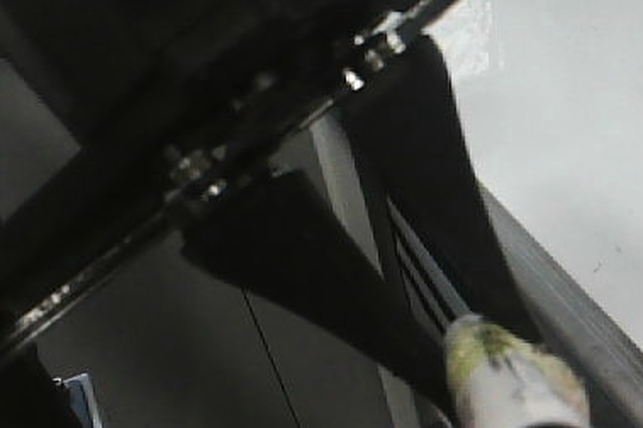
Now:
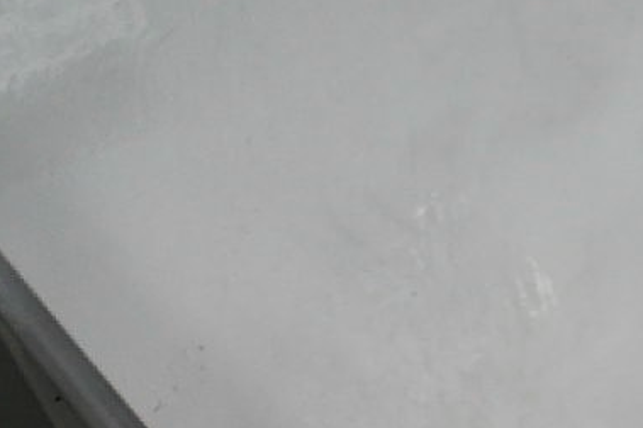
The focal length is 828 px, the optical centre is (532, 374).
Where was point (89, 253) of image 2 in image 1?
[536, 136]
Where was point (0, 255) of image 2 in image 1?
hidden
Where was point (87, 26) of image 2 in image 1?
out of view
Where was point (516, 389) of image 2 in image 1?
out of view
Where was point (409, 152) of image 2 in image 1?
out of view
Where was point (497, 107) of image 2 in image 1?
out of view
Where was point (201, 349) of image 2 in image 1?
out of view
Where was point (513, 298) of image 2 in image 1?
out of view
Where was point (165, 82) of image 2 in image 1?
out of view
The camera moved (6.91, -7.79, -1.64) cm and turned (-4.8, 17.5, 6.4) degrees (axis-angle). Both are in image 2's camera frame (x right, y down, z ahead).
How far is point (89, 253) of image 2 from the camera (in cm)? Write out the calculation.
Same point in image 1: (536, 136)
Lens distortion: small
Without the rotation = (536, 136) rotated by (4.8, -17.5, -6.4) degrees = (238, 60)
Disparity in y = 60 - 253 = -193 px
Pixels from centre = 60 - 374 = -314 px
Depth = (focal length * move down - pixels from centre * move ahead) / disparity = (828 * (-7.79) - (-314) * (-1.64)) / (-193) = (-6450.12 - 514.96) / (-193) = -6965.08 / (-193) = 36.1 cm
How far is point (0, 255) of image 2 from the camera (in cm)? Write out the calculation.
Same point in image 1: hidden, so can't triangulate
Depth by eye ≈ 39.0 cm
